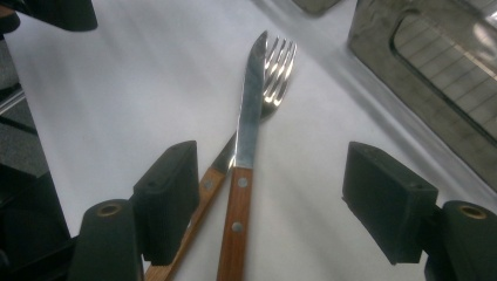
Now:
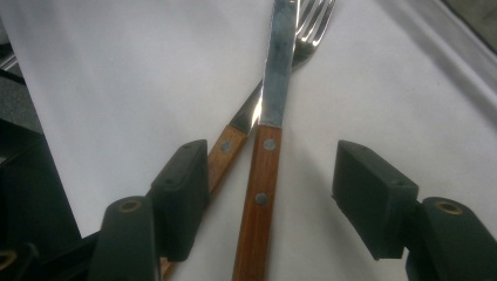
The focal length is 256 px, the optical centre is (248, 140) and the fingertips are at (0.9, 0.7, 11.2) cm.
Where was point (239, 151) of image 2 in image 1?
[219, 189]
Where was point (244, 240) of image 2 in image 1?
[223, 263]
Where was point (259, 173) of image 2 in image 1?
[235, 206]
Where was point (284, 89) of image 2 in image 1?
[254, 137]
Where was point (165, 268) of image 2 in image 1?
out of view
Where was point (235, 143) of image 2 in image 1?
[215, 182]
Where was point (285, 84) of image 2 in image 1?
[255, 134]
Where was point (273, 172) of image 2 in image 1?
[246, 206]
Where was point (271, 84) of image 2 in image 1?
[243, 134]
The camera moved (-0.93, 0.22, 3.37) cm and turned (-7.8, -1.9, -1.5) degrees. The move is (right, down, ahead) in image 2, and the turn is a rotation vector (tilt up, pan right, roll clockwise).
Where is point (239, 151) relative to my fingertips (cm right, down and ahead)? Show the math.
Same point in image 1: (219, 189)
Lens distortion: small
Corrected for the turn = (219, 189) rotated by (7.8, 1.9, 1.5) degrees = (227, 153)
Disparity in x = 227 - 239 = -12 px
Pixels from centre = 227 - 248 = -21 px
Depth = (focal length · move right - pixels from centre · move ahead) / disparity = (256 · (-0.93) - (-21) · 3.37) / (-12) = (-238.08 - (-70.77)) / (-12) = -167.31 / (-12) = 13.9 cm
Right of the camera = (x - centre x) · depth / focal length = (239 - 248) · 13.9 / 256 = -0.5 cm
Down from the camera = (y - centre y) · depth / focal length = (151 - 140) · 13.9 / 256 = 0.6 cm
From the fingertips = (right, down, depth) - fingertips = (-0.5, 0.6, 13.9) - (0.9, 0.7, 11.2) = (-1.4, -0.1, 2.7) cm
Between the fingers? no
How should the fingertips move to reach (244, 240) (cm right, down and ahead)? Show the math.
Same point in image 1: (223, 263)
Lens distortion: small
Corrected for the turn = (223, 263) rotated by (7.8, 1.9, 1.5) degrees = (230, 222)
Disparity in y = 222 - 240 = -18 px
Pixels from centre = 222 - 140 = 82 px
Depth = (focal length · move down - pixels from centre · move ahead) / disparity = (256 · 0.22 - 82 · 3.37) / (-18) = (56.32 - 276.34) / (-18) = -220.02 / (-18) = 12.2 cm
Right of the camera = (x - centre x) · depth / focal length = (244 - 248) · 12.2 / 256 = -0.2 cm
Down from the camera = (y - centre y) · depth / focal length = (240 - 140) · 12.2 / 256 = 4.8 cm
From the fingertips = (right, down, depth) - fingertips = (-0.2, 4.8, 12.2) - (0.9, 0.7, 11.2) = (-1.1, 4.1, 1.0) cm
Between the fingers? no
